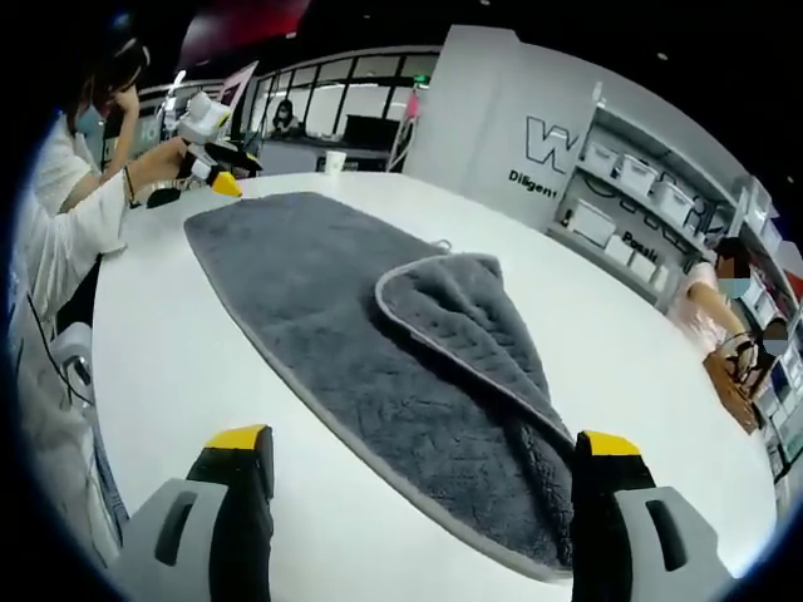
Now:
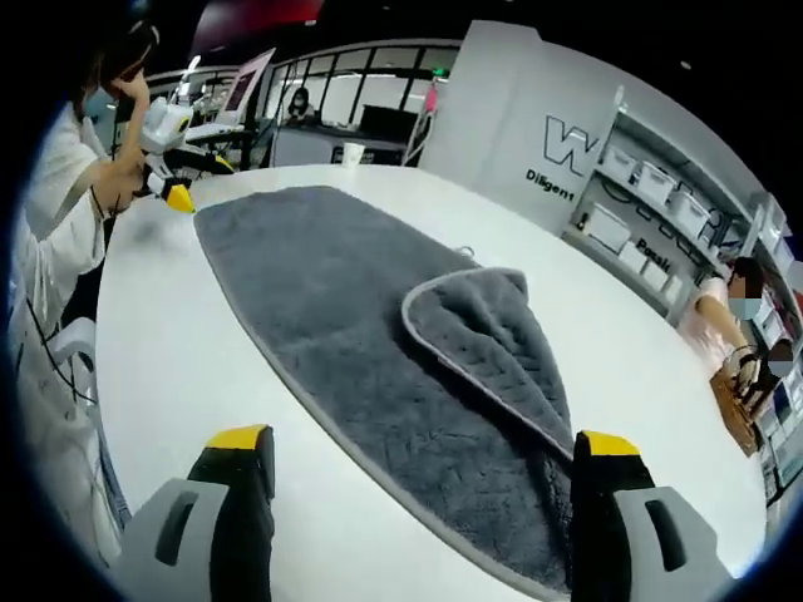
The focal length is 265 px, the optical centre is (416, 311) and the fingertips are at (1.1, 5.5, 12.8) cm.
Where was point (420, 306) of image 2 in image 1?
[393, 289]
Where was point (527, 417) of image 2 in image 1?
[500, 383]
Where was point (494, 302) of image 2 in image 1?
[467, 285]
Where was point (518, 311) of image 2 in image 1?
[491, 292]
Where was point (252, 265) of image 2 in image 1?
[239, 261]
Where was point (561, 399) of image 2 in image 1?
[537, 371]
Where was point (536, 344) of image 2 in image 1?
[509, 320]
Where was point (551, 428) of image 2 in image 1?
[526, 394]
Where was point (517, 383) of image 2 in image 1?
[489, 353]
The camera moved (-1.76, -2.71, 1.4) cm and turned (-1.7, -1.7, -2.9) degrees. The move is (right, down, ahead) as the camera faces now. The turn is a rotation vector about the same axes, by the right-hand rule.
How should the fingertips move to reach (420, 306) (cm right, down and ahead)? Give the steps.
Same point in image 1: (393, 289)
Lens distortion: small
Corrected for the turn = (393, 289) rotated by (1.7, 1.7, 2.9) degrees = (402, 280)
Shift in y = 280 - 306 = -26 px
Pixels from centre = 280 - 311 = -31 px
Depth = (focal length · move down - pixels from centre · move ahead) / shift = (265 · (-2.71) - (-31) · 1.4) / (-26) = (-718.15 - (-43.4)) / (-26) = -674.75 / (-26) = 26.0 cm
Right of the camera = (x - centre x) · depth / focal length = (420 - 416) · 26.0 / 265 = 0.4 cm
Down from the camera = (y - centre y) · depth / focal length = (306 - 311) · 26.0 / 265 = -0.5 cm
From the fingertips = (right, down, depth) - fingertips = (0.4, -0.5, 26.0) - (1.1, 5.5, 12.8) = (-0.7, -6.0, 13.2) cm
Is that point where the fingertips would close? no
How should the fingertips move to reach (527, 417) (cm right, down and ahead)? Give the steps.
Same point in image 1: (500, 383)
Lens distortion: too large to triangulate
Depth by eye ≈ 18.1 cm
Right of the camera ≈ 8.6 cm
Down from the camera ≈ 8.1 cm
From the fingertips = (right, down, depth) - fingertips = (8.6, 8.1, 18.1) - (1.1, 5.5, 12.8) = (7.5, 2.6, 5.3) cm
Is that point where the fingertips would close? no
